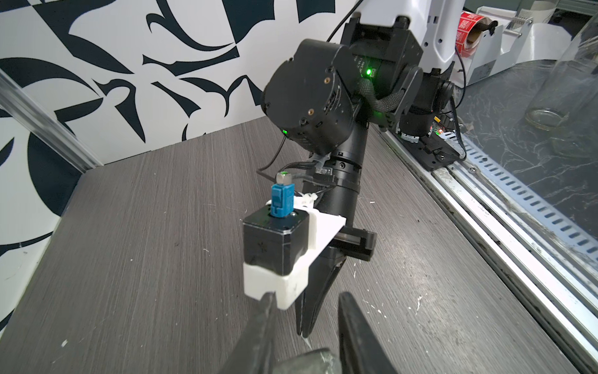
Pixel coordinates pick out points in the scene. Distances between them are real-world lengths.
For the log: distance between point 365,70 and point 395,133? About 30.3 cm
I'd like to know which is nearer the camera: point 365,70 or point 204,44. Point 365,70
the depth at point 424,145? About 43.1 cm
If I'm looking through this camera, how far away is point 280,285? About 11.9 cm
